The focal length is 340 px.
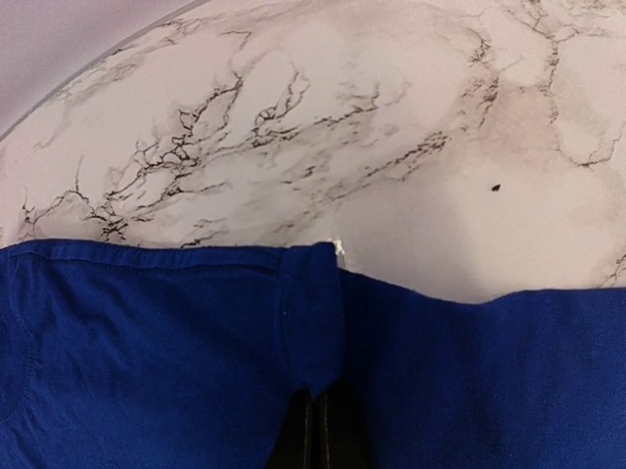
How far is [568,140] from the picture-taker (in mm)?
96

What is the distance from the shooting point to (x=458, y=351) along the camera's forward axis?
0.087m

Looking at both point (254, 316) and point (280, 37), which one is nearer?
point (254, 316)

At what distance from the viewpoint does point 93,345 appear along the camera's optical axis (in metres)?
0.113

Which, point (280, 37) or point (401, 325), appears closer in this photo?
point (401, 325)

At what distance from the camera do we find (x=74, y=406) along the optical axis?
4.38 inches

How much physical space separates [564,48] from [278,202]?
0.143 meters

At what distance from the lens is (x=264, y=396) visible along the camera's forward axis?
94mm

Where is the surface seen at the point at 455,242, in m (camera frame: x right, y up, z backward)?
(0.047, -0.003, -0.099)

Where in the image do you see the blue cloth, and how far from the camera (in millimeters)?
[147, 342], 108 millimeters

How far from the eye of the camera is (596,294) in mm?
81

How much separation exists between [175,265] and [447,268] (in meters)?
0.091

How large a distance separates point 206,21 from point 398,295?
0.154 metres

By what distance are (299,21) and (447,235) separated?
4.30 inches

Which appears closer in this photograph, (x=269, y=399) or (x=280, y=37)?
(x=269, y=399)

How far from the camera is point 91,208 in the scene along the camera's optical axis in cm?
13.4

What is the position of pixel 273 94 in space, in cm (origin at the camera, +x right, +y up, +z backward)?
(-1.2, 5.4, -12.4)

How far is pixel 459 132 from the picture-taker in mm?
106
